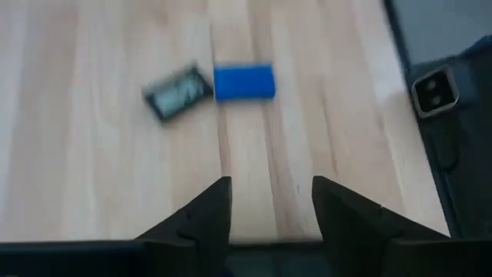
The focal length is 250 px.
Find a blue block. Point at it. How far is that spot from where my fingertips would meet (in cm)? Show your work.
Where the fingertips would meet: pixel (271, 184), depth ≈ 11.0 cm
Blue block: pixel (244, 81), depth ≈ 25.4 cm
Forward = object depth - fingertip depth = 25.4 - 11.0 = 14.4 cm
Right of the fingertips ≈ -1.3 cm
Down from the fingertips ≈ -8.0 cm
Total distance = √(forward² + right² + down²) = √(14.4² + (-1.3)² + (-8.0)²) = 16.5 cm
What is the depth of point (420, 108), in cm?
27.8
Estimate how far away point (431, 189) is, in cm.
26.4
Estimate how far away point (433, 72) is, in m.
0.264
